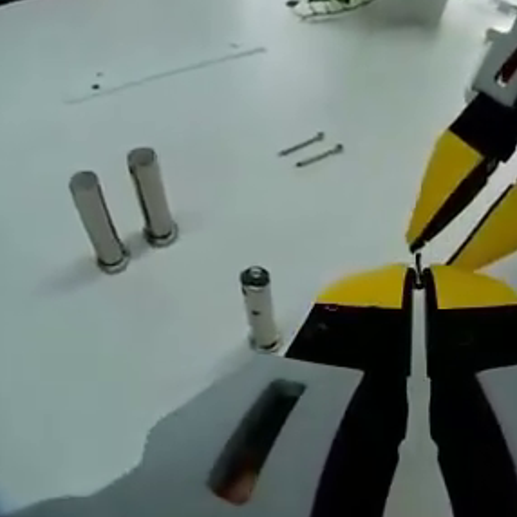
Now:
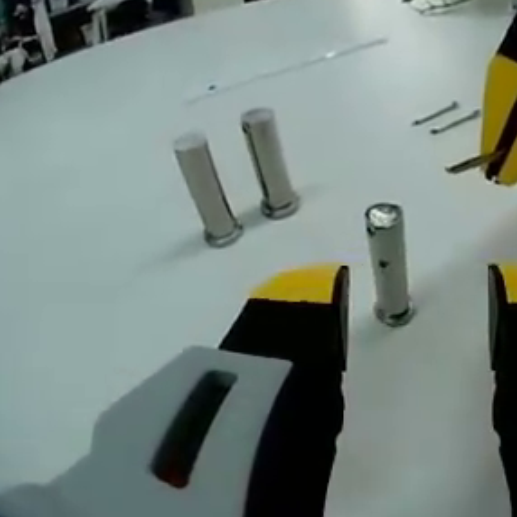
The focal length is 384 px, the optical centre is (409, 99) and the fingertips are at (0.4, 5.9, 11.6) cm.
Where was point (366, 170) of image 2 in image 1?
[239, 202]
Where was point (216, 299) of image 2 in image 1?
[112, 326]
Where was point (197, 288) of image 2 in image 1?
[90, 316]
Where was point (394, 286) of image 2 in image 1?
[264, 327]
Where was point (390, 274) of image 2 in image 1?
[261, 319]
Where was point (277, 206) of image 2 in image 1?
[159, 236]
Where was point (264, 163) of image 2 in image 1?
[148, 198]
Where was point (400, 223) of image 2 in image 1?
[267, 283]
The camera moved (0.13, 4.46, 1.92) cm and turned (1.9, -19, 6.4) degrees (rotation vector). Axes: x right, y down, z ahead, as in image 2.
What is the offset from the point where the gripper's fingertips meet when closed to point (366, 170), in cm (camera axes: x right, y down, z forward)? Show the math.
Same point in image 1: (239, 202)
Lens distortion: too large to triangulate
Estimated depth ≈ 26.4 cm
Right of the camera = (x - centre x) * depth / focal length = (366 - 409) * 26.4 / 384 = -3.0 cm
Down from the camera = (y - centre y) * depth / focal length = (170 - 99) * 26.4 / 384 = 4.9 cm
Offset = (right, down, depth) - fingertips = (-3.0, 4.9, 26.4) - (0.4, 5.9, 11.6) = (-3.4, -1.0, 14.8) cm
Would the fingertips close on that exact spot? no
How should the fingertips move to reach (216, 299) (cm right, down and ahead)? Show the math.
Same point in image 1: (112, 326)
Lens distortion: too large to triangulate
Estimated depth ≈ 15.8 cm
Right of the camera ≈ -9.9 cm
Down from the camera ≈ 10.2 cm
Offset = (right, down, depth) - fingertips = (-9.9, 10.2, 15.8) - (0.4, 5.9, 11.6) = (-10.3, 4.3, 4.2) cm
Would the fingertips close on that exact spot? no
